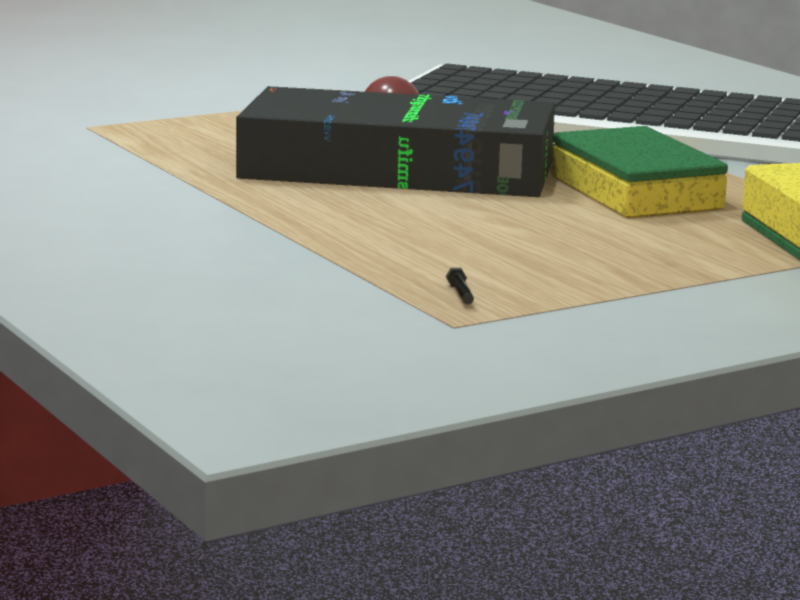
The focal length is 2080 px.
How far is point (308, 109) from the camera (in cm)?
125.4
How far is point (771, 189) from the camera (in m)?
1.139
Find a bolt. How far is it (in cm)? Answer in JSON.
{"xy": [460, 284], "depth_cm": 103.5}
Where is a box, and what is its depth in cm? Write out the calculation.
Pixel: (396, 141)
Endpoints: (236, 132), (551, 150)
Apparent size = √((551 − 236)² + (150 − 132)²) = 316 px
Physical size ≈ 18.8 cm
Depth = focal length × physical size / apparent size = 2080 × 18.8 / 316 = 123.7 cm
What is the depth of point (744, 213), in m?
1.178
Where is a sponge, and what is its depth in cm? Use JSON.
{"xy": [639, 171], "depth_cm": 117.5}
